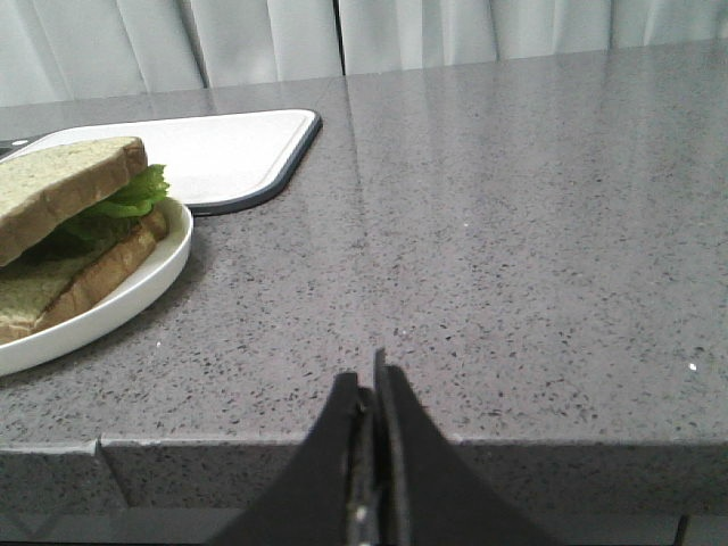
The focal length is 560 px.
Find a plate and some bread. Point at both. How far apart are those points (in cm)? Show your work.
Plate: pixel (148, 283), depth ~ 27.8 cm
Bread: pixel (49, 184), depth ~ 27.1 cm
Difference across the image ~ 6.5 cm
Depth difference = 27.8 - 27.1 = 0.7 cm
Distance = sqrt(difference across the image**2 + depth difference**2) = sqrt(6.5**2 + 0.7**2) = 6.5 cm
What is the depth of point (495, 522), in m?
0.064
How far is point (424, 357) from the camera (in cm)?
23.3
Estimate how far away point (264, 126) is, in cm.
54.9
